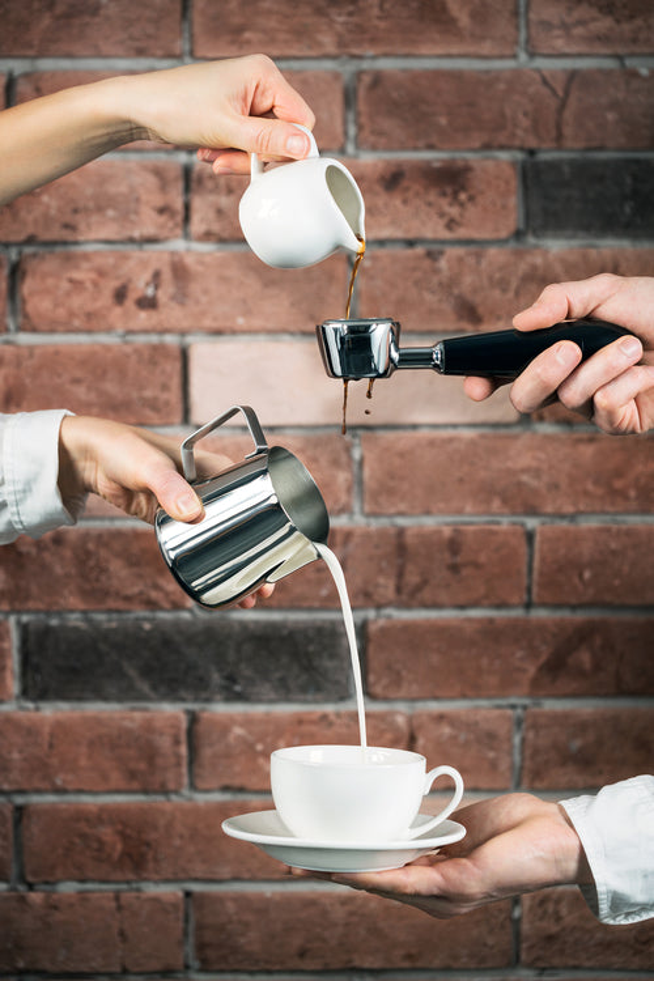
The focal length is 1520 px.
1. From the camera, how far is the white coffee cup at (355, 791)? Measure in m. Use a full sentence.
The camera is separated from the white coffee cup at (355, 791) by 0.934 meters.
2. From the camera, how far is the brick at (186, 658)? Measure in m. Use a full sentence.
The camera is separated from the brick at (186, 658) by 1.252 meters.
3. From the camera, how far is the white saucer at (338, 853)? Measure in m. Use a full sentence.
The camera is separated from the white saucer at (338, 853) by 0.907 meters.
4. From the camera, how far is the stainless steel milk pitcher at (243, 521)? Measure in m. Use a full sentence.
The camera is separated from the stainless steel milk pitcher at (243, 521) by 0.950 meters.
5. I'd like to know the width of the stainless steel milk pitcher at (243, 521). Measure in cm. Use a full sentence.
A grasp on the stainless steel milk pitcher at (243, 521) requires a jaw opening of about 9.7 centimeters.
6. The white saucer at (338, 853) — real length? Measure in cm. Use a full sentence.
The overall length of the white saucer at (338, 853) works out to 14.2 centimeters.
